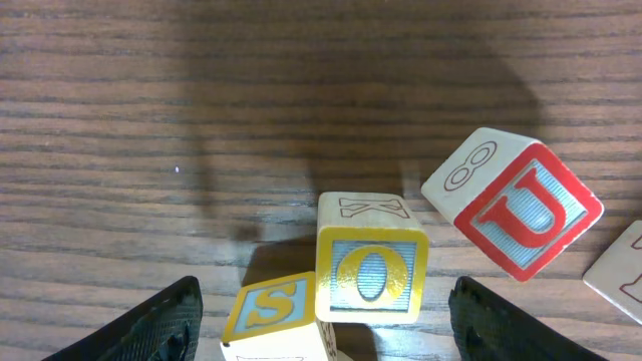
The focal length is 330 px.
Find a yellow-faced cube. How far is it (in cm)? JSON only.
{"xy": [371, 235], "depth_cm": 8.5}
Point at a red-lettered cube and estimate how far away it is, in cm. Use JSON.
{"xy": [505, 191], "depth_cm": 8.4}
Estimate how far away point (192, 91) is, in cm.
10.6
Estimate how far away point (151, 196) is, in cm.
11.5
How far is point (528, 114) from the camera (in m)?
0.108
